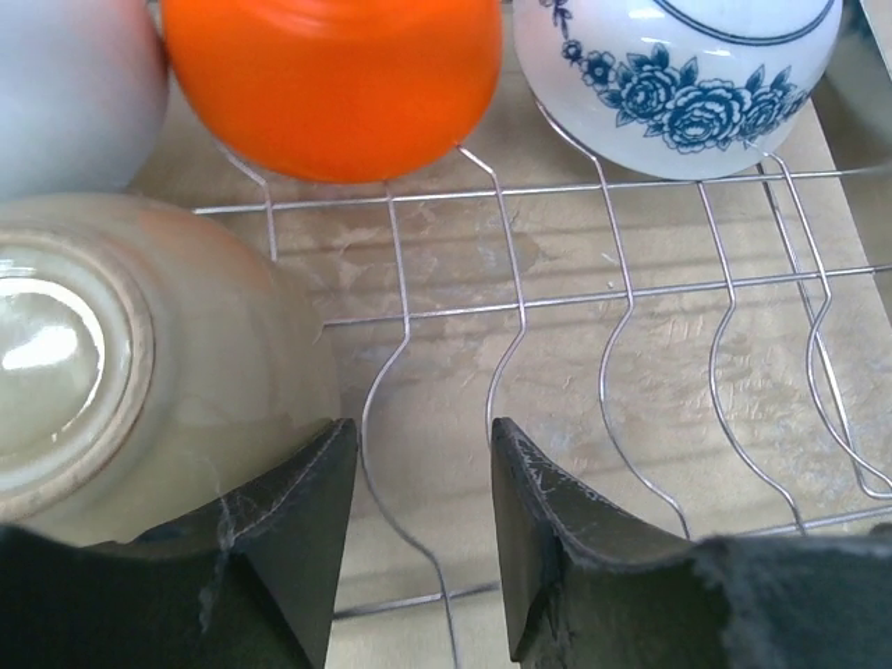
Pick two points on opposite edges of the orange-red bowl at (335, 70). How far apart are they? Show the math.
Actual size ≈ 9.9 cm
Opposite edges: (184, 91), (494, 91)
Size in the image = 494 - 184 = 310 px
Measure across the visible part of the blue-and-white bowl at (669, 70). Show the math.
Actual size ≈ 9.2 cm
Opposite edges: (531, 89), (811, 89)
Size in the image = 811 - 531 = 280 px
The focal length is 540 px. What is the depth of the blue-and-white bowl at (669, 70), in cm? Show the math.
Depth = focal length * actual size / size in the image = 540 * 9.2 / 280 = 17.7 cm
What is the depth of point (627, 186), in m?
0.25
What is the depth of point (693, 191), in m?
0.26
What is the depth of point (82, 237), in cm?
10.8
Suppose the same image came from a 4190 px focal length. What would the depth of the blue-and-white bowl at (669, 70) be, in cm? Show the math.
Depth = focal length * actual size / size in the image = 4190 * 9.2 / 280 = 137.7 cm
